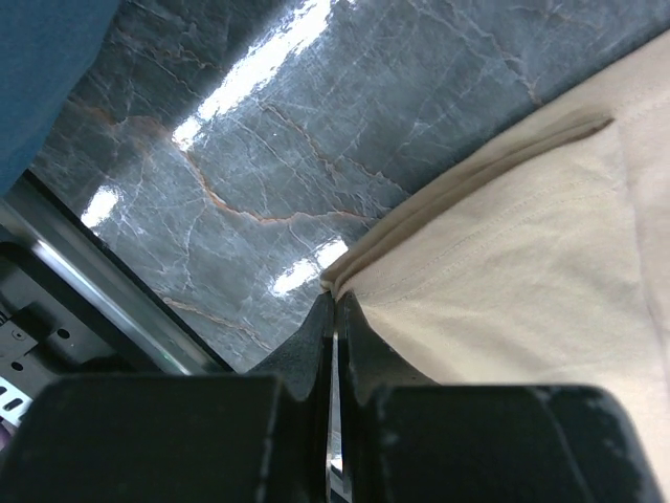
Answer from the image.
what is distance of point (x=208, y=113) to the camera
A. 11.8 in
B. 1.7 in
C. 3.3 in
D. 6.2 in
D
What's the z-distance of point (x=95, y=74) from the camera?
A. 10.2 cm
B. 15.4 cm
B
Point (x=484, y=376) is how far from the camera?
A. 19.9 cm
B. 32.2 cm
A
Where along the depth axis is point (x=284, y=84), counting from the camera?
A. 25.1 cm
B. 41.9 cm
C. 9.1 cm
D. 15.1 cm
D
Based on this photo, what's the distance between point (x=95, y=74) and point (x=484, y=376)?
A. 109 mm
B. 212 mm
B
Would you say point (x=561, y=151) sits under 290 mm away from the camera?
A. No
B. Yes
B
